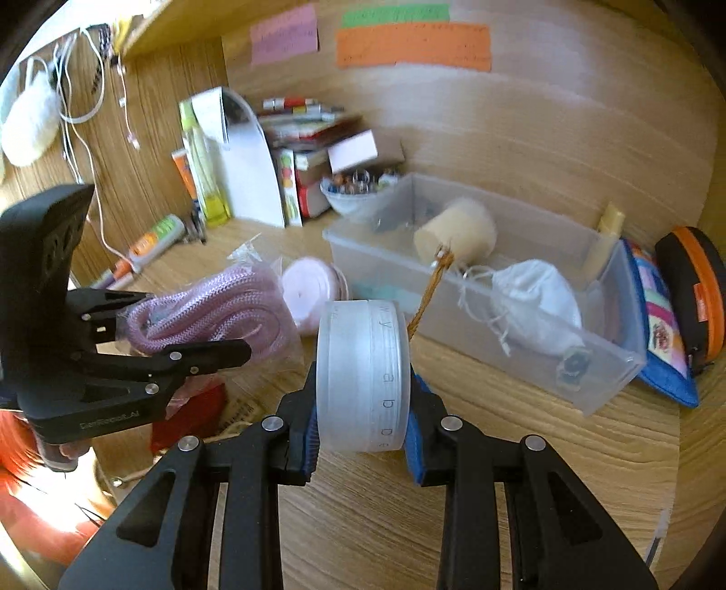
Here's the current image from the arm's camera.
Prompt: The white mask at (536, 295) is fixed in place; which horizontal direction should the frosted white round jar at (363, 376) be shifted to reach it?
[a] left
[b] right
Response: b

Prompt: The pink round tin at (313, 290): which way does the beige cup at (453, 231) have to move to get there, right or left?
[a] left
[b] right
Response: a

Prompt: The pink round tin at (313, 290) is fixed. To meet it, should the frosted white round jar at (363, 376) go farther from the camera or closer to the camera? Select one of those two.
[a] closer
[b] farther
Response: b

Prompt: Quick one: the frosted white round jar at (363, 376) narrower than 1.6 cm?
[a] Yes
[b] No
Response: b

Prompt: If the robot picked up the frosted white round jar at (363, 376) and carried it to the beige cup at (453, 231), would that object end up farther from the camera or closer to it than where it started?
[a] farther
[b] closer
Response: a

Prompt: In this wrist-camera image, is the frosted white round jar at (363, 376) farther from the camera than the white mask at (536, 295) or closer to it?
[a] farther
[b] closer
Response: b

